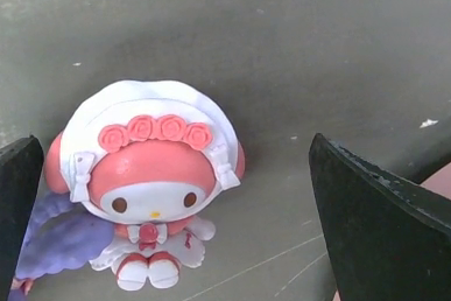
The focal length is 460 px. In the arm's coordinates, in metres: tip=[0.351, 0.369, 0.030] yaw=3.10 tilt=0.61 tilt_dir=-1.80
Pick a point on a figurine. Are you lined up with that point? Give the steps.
Figurine: at (149, 194)
Spot straight below the gripper: (174, 148)
Offset right in the image ≈ -0.010 m
Offset up in the image ≈ -0.001 m
Image right, in the arm's axes = (cos(yaw), sin(yaw)) = (cos(3.10), sin(3.10)) = (-0.999, 0.042)
Image up, in the arm's axes = (-sin(yaw), cos(yaw)) = (-0.042, -0.999)
Move = offset right × image right + offset up × image up = -0.010 × (-0.999, 0.042) + (-0.001) × (-0.042, -0.999) = (0.010, 0.001) m
Goal = tip + move = (0.351, 0.369) + (0.010, 0.001) = (0.361, 0.370) m
Length of the move = √(0.010² + 0.001²) = 0.010 m
Lined up (within 0.02 m)? 0.010 < 0.02, so yes
